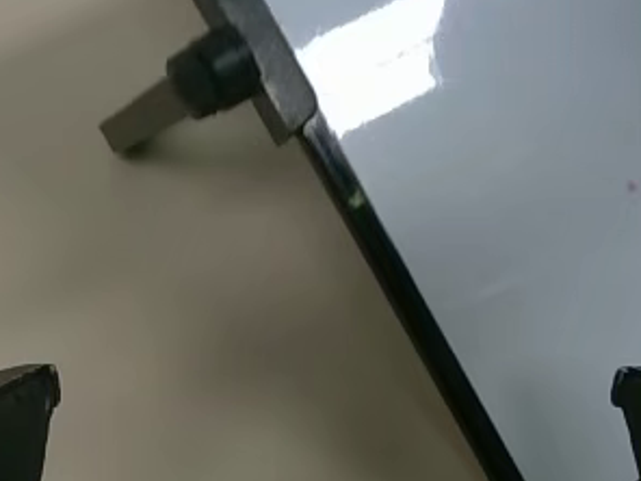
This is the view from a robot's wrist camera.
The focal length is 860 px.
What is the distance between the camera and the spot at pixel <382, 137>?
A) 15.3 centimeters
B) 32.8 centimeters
A
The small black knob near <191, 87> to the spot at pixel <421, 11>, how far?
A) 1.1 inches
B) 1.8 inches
B
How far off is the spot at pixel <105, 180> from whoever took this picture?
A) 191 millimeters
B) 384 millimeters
A
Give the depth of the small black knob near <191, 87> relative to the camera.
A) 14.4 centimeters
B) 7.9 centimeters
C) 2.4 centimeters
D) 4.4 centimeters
A
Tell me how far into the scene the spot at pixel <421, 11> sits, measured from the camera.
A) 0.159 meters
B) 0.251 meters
A
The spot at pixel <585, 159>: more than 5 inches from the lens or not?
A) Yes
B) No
A
